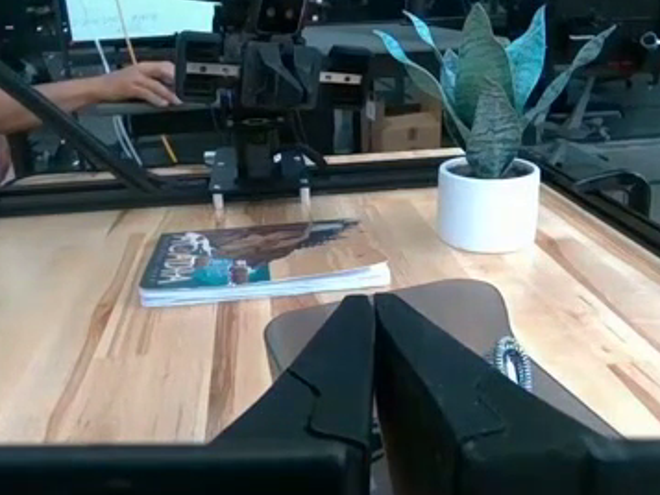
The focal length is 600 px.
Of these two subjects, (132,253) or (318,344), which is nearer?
(318,344)

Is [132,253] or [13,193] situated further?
[13,193]

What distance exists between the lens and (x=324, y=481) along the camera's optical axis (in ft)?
0.115

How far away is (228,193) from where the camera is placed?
720 millimetres

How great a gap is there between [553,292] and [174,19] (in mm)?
2820

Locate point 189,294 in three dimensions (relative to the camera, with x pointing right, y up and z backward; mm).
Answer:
(-119, -39, -505)

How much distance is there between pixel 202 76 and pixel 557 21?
1995 mm

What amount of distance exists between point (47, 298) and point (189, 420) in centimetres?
22.8

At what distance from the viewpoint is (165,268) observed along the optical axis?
549 mm

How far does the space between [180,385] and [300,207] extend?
332 mm

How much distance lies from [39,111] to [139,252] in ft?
0.744

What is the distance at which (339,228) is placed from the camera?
0.636 m

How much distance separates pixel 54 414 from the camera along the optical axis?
0.379 meters

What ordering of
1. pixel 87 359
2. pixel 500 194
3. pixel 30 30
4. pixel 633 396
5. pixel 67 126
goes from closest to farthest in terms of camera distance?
1. pixel 633 396
2. pixel 87 359
3. pixel 500 194
4. pixel 67 126
5. pixel 30 30

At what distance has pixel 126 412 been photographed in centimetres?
37.9

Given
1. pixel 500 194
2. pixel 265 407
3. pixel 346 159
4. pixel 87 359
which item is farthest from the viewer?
pixel 346 159

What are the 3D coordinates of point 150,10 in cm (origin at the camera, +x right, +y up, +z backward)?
(-88.3, 116.9, -284.7)

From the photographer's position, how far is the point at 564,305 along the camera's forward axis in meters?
0.483

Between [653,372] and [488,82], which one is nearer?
[653,372]

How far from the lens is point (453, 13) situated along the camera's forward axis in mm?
3452

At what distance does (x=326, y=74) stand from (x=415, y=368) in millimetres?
551

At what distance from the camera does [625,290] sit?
1.647ft

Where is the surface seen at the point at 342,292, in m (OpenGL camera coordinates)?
(0.011, -0.038, -0.515)
